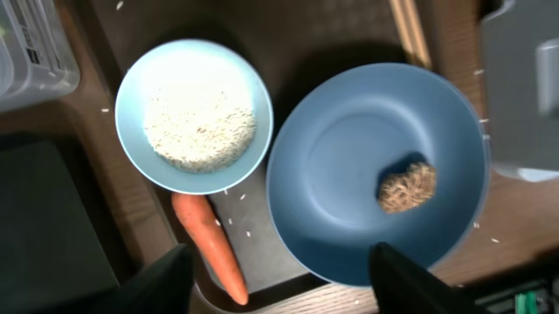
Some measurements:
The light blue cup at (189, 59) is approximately 11.9 cm in width.
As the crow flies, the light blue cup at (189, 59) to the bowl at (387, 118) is 19.0 cm.
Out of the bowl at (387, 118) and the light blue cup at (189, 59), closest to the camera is the light blue cup.
